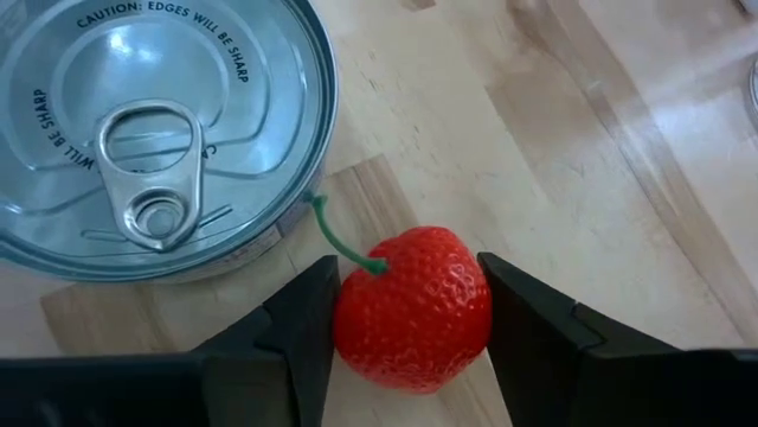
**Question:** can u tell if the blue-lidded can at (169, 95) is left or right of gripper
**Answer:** left

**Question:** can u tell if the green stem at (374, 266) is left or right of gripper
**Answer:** left

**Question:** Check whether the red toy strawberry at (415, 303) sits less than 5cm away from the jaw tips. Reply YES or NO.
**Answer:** YES

